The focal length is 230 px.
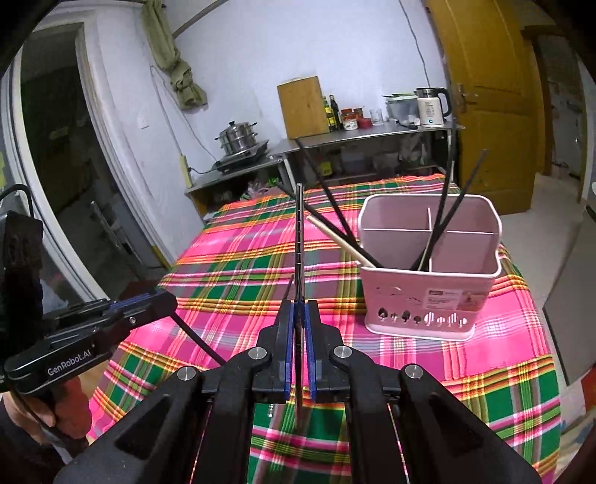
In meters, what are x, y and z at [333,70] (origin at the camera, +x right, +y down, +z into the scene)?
(0.258, -1.253, 1.226)

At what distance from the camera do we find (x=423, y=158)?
135.9 centimetres

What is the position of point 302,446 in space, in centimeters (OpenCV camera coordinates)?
(0.6, 20.4, 17.2)

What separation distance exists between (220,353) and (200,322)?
0.09 metres

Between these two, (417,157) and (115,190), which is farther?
(115,190)

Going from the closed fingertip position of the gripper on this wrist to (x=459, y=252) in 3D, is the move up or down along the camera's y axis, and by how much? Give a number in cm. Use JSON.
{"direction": "up", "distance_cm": 3.3}

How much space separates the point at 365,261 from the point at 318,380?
156mm

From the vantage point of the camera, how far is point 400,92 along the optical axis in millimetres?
1220

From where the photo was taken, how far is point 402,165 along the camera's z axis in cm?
139.6

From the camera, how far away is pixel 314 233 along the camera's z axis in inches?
18.68

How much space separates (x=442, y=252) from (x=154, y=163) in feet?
5.00

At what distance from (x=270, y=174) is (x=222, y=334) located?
1.21 m

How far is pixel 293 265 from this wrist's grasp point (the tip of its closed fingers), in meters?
0.29

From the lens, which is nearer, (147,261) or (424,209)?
(424,209)

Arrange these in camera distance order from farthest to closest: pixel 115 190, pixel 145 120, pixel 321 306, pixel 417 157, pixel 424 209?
1. pixel 115 190
2. pixel 417 157
3. pixel 145 120
4. pixel 321 306
5. pixel 424 209

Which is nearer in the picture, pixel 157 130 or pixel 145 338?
pixel 145 338

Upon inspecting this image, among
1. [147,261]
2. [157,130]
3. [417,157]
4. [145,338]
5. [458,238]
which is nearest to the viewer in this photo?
[458,238]

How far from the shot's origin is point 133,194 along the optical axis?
3.689ft

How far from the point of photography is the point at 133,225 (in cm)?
161.8

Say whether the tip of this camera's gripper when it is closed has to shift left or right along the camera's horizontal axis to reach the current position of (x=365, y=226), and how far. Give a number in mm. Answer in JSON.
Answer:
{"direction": "right", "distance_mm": 73}

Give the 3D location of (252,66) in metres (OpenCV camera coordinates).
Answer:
(-0.321, -1.355, 1.274)

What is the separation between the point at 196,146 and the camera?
1514mm

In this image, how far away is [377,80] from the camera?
1.21 metres

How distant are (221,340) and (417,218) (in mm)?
325

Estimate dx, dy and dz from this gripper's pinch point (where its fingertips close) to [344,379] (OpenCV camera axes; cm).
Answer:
(1.5, 0.8, -6.1)

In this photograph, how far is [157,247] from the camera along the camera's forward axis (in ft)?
4.56

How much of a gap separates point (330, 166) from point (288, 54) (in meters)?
0.93
